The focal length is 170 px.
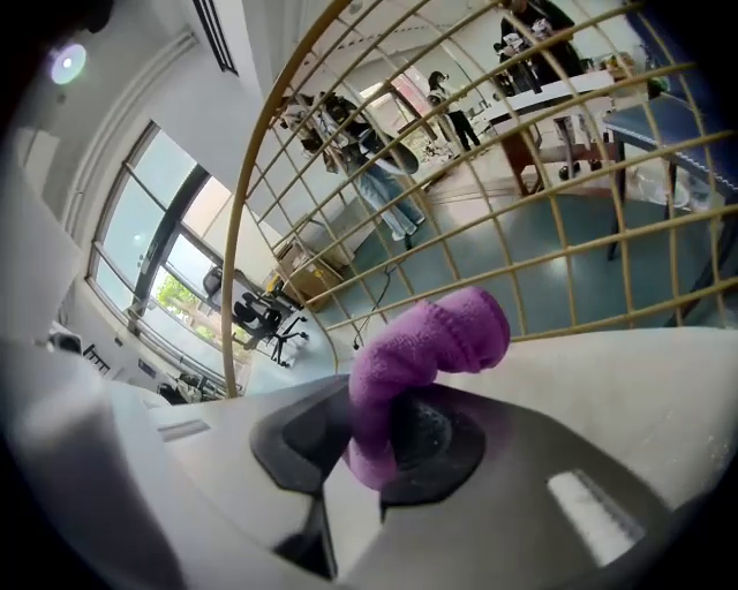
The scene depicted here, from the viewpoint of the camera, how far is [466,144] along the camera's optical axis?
2038 mm

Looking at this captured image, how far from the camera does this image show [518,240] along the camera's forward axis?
669mm

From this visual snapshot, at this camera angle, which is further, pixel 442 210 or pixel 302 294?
pixel 302 294

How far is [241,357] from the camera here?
2.764 m

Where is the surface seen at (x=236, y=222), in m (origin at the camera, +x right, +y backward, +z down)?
(-0.158, -0.164, -0.079)

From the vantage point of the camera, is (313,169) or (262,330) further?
(313,169)

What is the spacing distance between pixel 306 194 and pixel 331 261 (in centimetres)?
98.0

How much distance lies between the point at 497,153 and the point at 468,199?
5.049ft

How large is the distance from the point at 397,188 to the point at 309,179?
1410 millimetres

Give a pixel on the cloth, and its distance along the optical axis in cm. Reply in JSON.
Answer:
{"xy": [421, 346], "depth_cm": 6.9}

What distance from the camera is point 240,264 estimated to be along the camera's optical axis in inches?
90.34

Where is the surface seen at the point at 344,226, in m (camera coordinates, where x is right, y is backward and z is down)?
(-0.383, -2.212, -0.852)

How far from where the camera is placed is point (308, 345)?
1612mm

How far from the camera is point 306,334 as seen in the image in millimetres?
1737

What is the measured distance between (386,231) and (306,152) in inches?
44.78

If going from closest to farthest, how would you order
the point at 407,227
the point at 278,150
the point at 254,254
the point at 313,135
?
1. the point at 313,135
2. the point at 407,227
3. the point at 278,150
4. the point at 254,254

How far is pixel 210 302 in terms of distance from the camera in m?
1.178

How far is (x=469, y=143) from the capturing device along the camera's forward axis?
2072 millimetres
